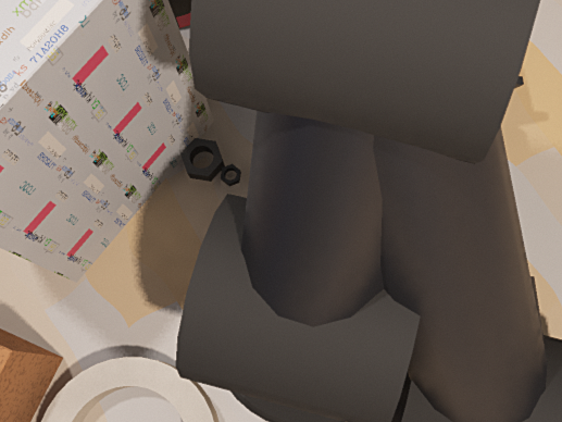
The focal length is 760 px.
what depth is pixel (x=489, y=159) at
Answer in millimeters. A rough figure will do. 287 millimetres.
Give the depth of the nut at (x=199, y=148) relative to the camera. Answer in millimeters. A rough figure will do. 529 millimetres.
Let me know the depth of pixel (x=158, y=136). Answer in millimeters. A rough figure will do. 475 millimetres.
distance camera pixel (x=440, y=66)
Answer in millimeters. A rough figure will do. 227 millimetres.
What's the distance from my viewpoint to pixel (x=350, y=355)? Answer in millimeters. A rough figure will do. 334 millimetres.
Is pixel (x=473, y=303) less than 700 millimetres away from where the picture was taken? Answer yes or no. Yes.
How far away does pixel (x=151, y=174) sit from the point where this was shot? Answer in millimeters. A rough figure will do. 507 millimetres.
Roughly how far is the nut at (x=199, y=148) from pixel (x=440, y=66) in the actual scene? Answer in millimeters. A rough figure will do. 320 millimetres.
